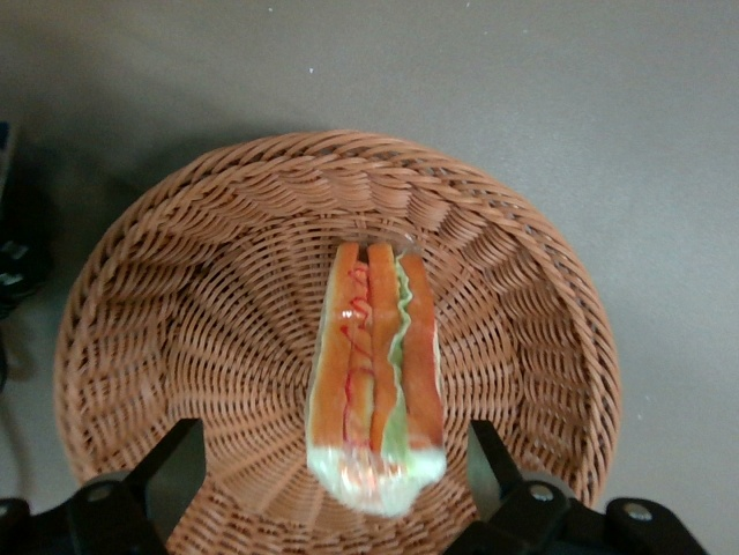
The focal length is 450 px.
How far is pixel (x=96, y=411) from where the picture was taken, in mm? Approximately 244 mm
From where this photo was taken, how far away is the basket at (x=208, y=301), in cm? Approximately 26.1 cm
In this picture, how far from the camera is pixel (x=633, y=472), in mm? Approximately 301 mm
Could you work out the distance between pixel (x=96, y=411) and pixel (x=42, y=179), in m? Approximately 0.136 m
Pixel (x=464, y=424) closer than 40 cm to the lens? Yep
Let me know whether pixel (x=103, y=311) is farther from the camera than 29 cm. Nope
